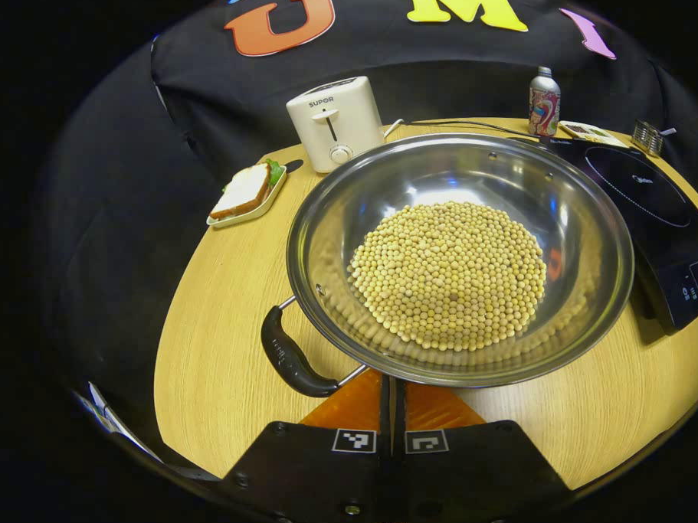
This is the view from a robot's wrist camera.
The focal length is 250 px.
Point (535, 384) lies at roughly 116 millimeters from the camera.
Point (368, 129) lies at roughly 306 millimeters from the camera.
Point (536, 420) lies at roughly 97 millimeters from the camera.
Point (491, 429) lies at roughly 54 millimeters from the camera.
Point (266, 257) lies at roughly 294 millimeters from the camera.
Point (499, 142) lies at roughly 171 millimeters from the camera.
